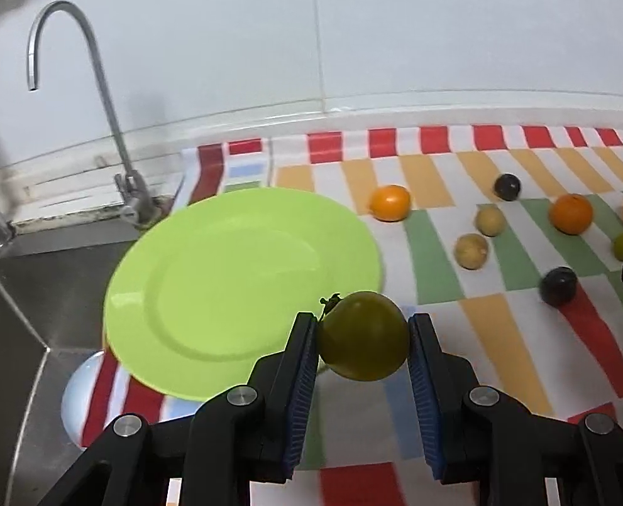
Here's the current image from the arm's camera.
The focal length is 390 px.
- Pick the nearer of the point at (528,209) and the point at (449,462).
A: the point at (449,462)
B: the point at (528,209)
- A
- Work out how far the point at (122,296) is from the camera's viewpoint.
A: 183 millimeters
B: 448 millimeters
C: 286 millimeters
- C
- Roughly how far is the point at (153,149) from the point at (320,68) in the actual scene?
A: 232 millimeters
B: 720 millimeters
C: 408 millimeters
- A
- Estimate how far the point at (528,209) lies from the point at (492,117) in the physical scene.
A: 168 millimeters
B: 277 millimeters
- A
